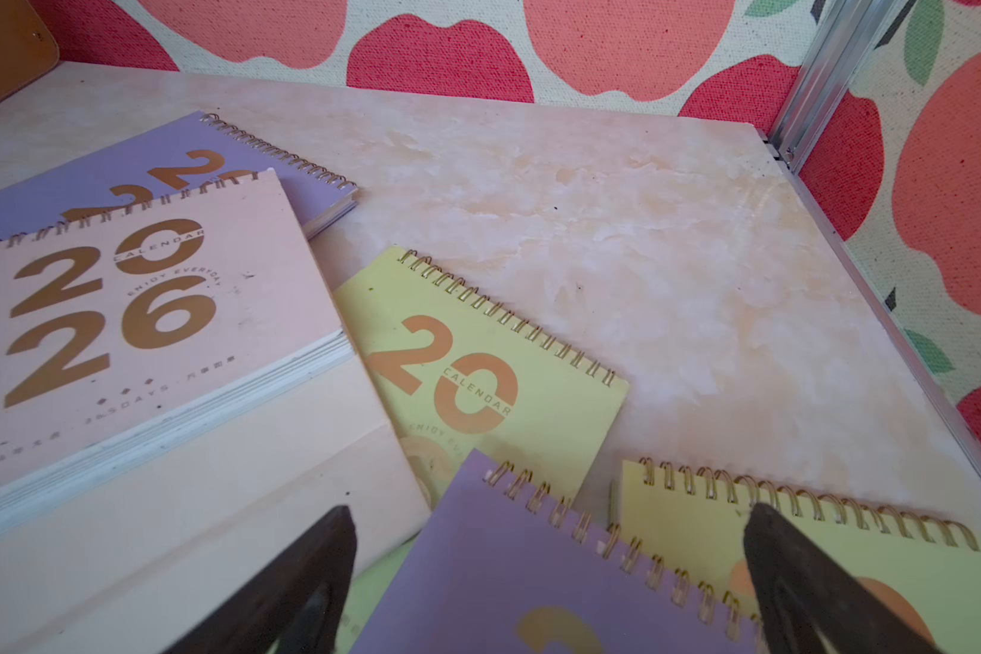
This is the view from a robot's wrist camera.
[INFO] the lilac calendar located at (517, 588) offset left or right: Left 10 mm
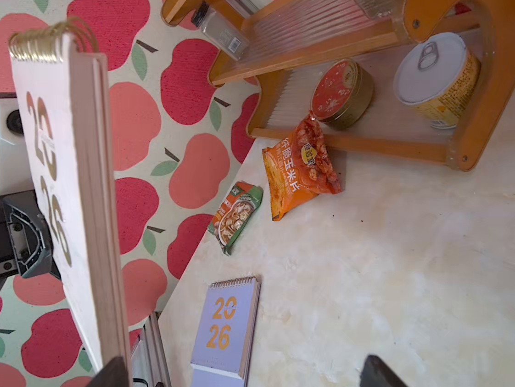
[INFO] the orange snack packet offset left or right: Right 89 mm
